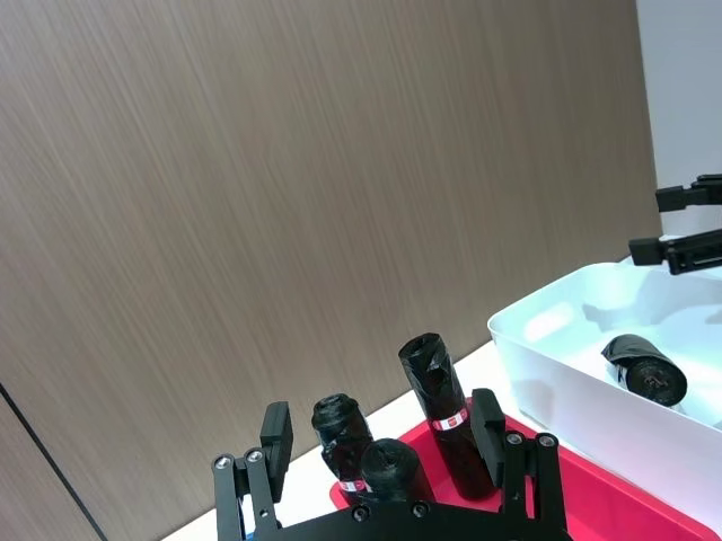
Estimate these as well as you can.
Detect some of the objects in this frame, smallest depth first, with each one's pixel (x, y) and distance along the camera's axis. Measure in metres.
1. black plastic bag roll: [392, 470], 0.270 m
2. red plastic tray: [600, 505], 0.340 m
3. black plastic bag roll: [343, 433], 0.354 m
4. black plastic bag roll: [425, 360], 0.391 m
5. black plastic bag roll: [640, 365], 0.417 m
6. white plastic bin: [549, 342], 0.553 m

